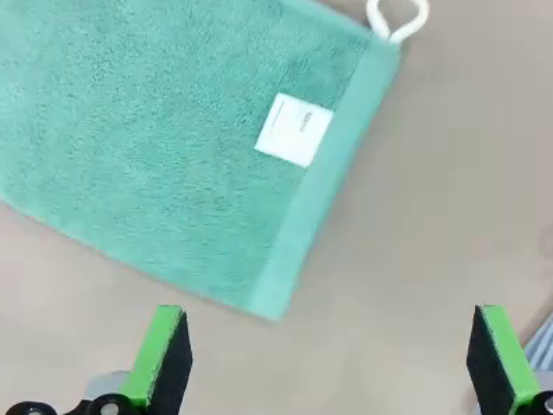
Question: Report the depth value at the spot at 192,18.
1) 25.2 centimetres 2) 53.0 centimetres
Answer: 1) 25.2 centimetres

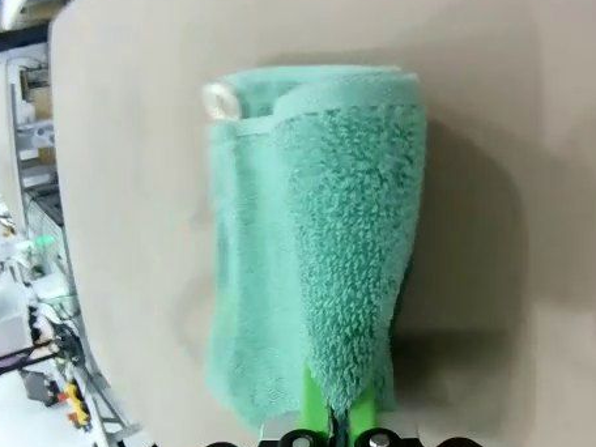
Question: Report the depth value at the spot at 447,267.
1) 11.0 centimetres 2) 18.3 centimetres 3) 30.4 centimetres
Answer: 2) 18.3 centimetres

